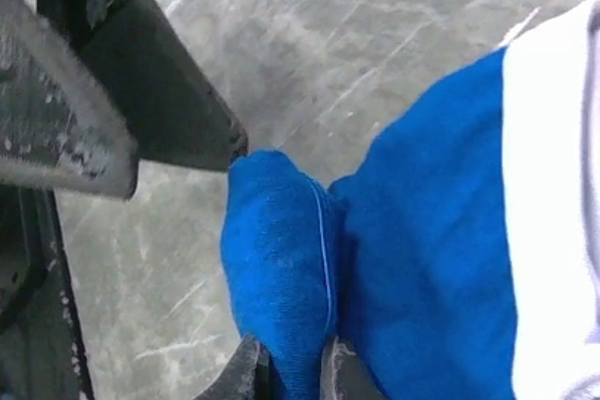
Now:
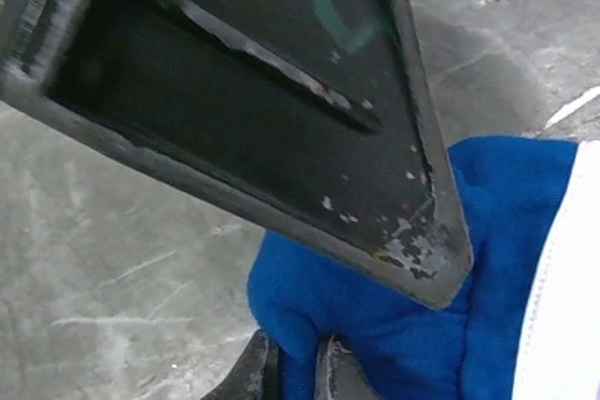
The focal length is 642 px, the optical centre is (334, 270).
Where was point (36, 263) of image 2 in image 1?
[122, 312]
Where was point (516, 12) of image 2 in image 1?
out of view
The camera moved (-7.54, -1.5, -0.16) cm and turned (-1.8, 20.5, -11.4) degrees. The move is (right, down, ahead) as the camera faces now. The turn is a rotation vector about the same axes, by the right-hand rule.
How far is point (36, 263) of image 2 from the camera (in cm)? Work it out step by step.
Match in image 1: (122, 312)
Lens distortion: small
Corrected for the turn = (122, 312) rotated by (1.8, -20.5, 11.4) degrees = (-183, 220)
Parallax in x = -183 - 36 = -219 px
Pixels from centre = -183 - 334 = -517 px
Depth = (focal length · move right - pixels from centre · move ahead) / parallax = (642 · (-7.54) - (-517) · (-0.16)) / (-219) = (-4840.68 - 82.72) / (-219) = -4923.4 / (-219) = 22.5 cm
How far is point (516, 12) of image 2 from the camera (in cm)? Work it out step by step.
Match in image 1: out of view, so can't triangulate
Estimated depth ≈ 19.8 cm
